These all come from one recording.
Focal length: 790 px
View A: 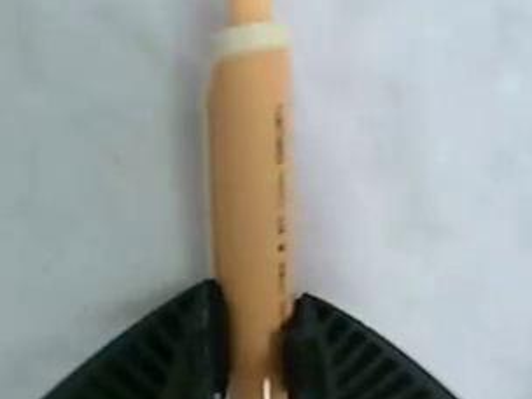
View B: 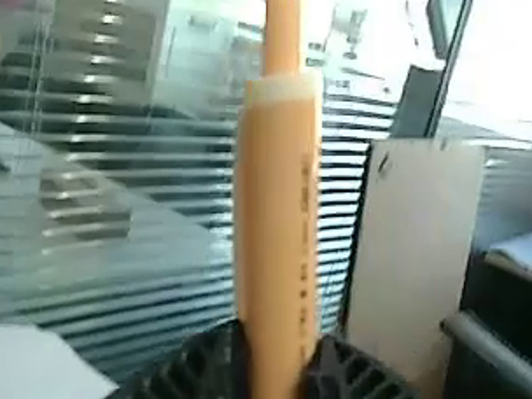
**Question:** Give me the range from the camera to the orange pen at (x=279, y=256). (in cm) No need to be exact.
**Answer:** 12

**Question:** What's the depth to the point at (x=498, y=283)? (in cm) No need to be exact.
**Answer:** 176

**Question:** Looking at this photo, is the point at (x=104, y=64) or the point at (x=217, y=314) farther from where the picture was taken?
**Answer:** point at (x=217, y=314)

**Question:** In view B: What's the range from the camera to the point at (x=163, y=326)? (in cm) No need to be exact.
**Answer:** 113

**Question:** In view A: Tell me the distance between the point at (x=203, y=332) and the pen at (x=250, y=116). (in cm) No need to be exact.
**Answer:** 3

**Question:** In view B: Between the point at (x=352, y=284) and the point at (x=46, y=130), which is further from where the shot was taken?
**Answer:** point at (x=352, y=284)

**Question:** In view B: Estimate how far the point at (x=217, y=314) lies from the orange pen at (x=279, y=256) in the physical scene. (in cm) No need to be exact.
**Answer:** 110

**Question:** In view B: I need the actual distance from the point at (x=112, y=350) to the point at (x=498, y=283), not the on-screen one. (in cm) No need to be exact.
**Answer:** 100

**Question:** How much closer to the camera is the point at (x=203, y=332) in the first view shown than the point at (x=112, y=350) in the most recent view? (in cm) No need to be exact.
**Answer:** 95

